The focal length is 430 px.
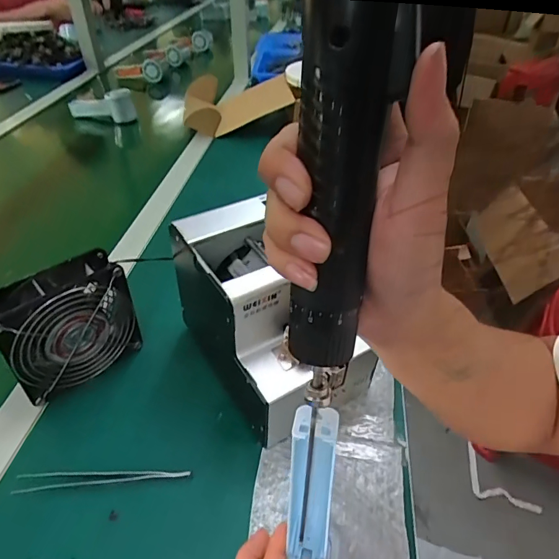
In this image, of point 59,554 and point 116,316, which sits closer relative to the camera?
point 59,554

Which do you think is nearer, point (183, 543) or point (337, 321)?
point (337, 321)

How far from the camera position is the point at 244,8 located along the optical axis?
3.396ft

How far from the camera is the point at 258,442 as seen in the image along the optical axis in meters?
0.389

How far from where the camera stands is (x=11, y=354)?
0.366 metres

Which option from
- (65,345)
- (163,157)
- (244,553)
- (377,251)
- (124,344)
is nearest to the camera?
(377,251)

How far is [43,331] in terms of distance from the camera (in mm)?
378

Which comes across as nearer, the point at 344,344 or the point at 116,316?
the point at 344,344

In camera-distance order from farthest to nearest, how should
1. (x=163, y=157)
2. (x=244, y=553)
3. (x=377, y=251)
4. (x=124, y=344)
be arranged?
(x=163, y=157)
(x=124, y=344)
(x=244, y=553)
(x=377, y=251)

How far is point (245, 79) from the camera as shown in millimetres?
1248

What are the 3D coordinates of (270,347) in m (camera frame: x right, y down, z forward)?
(-0.008, 0.059, 0.374)

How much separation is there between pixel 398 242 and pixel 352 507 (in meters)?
0.260

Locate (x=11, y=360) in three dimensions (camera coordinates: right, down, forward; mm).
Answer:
(-230, 70, 368)

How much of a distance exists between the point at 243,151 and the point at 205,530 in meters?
0.761

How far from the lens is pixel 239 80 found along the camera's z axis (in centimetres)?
127.6

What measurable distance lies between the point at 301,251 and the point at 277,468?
0.857 ft

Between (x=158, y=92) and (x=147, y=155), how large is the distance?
28.9 centimetres

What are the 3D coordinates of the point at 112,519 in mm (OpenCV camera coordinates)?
(-133, 190, 341)

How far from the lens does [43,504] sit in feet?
1.141

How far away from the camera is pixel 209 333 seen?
0.459 metres

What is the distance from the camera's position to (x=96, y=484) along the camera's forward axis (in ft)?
1.180

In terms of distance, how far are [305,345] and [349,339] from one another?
2.1 centimetres

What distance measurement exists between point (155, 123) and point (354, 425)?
3.931 ft
